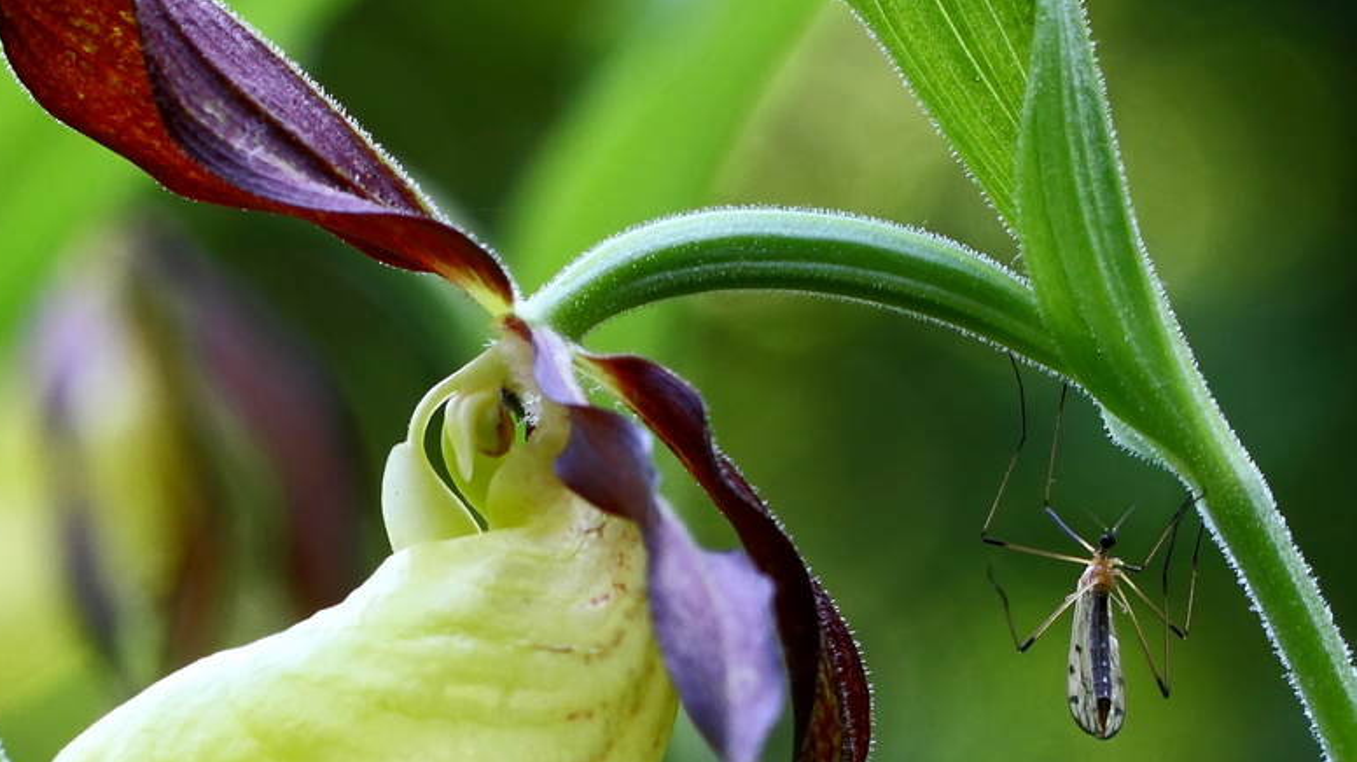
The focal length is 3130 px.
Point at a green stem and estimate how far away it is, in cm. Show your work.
Pixel: (796, 268)
Edge pixels: (555, 277), (1030, 290)
Span in the image = sqrt((1030 - 555)^2 + (290 - 277)^2) = 475 px
True span: about 2.5 cm
Depth = focal length * true span / span in the image = 3130 * 2.5 / 475 = 16.5 cm
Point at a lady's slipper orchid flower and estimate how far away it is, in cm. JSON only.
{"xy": [466, 609], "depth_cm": 16.8}
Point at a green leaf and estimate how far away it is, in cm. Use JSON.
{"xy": [32, 187], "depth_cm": 26.4}
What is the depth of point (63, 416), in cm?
35.9
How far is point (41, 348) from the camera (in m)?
0.380
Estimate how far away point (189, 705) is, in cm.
16.3
